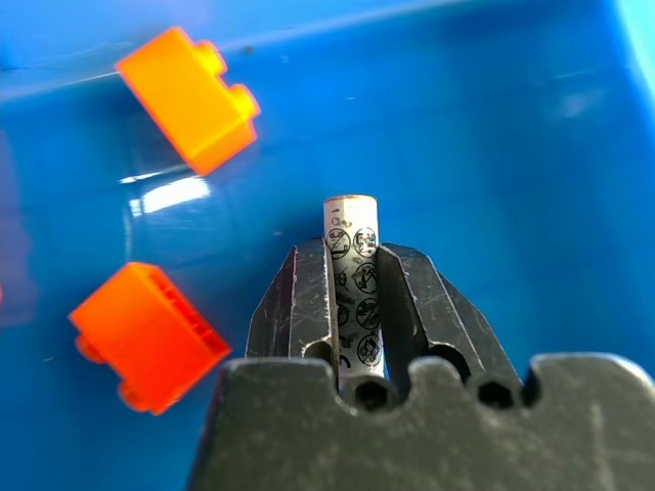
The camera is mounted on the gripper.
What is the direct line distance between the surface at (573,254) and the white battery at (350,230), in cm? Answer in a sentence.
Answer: The distance from the surface at (573,254) to the white battery at (350,230) is 7.4 centimetres.
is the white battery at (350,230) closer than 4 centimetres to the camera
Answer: No.
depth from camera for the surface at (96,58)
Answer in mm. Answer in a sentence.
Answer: The range from the camera to the surface at (96,58) is 123 millimetres.
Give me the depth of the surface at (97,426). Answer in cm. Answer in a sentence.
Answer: The z-distance from the camera to the surface at (97,426) is 11.4 centimetres.
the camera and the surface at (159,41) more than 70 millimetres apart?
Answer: Yes.
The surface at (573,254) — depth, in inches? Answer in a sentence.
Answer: The surface at (573,254) is at a depth of 4.9 inches.
